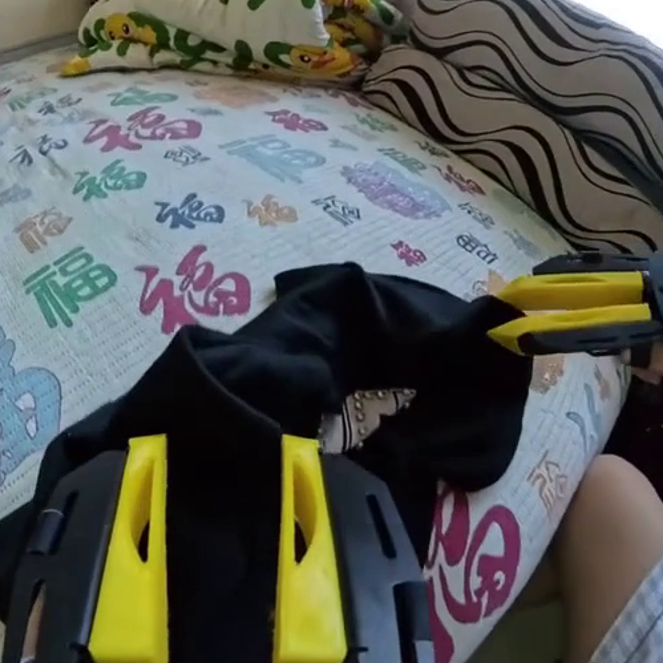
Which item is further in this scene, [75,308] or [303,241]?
[303,241]

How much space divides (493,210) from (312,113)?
47.6cm

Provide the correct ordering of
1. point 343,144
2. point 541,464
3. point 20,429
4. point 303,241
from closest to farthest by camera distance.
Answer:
1. point 20,429
2. point 541,464
3. point 303,241
4. point 343,144

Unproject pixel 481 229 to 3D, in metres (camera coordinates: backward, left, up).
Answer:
(-0.724, -0.297, 0.206)

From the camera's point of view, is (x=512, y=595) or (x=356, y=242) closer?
(x=512, y=595)

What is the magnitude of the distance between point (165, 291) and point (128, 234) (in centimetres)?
12.0

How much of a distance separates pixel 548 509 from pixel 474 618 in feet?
0.53

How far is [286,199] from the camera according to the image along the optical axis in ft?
1.84

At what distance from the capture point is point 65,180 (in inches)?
19.17

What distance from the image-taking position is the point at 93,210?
0.45 m

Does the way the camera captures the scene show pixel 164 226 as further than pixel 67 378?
Yes

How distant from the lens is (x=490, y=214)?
801 millimetres

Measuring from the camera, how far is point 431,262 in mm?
571

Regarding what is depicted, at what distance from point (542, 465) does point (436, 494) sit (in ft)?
0.57

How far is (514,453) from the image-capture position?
379 mm

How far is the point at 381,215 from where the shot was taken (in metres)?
0.61

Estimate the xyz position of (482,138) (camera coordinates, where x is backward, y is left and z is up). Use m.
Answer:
(-0.944, -0.424, 0.523)

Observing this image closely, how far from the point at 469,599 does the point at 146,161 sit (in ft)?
2.43

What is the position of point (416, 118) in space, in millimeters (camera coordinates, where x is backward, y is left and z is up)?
(-1029, -272, 616)

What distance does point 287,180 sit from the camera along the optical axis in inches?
23.86

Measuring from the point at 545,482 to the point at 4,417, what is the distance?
0.59m

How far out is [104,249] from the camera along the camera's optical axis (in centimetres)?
40.6

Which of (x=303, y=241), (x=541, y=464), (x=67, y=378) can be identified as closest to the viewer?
(x=67, y=378)
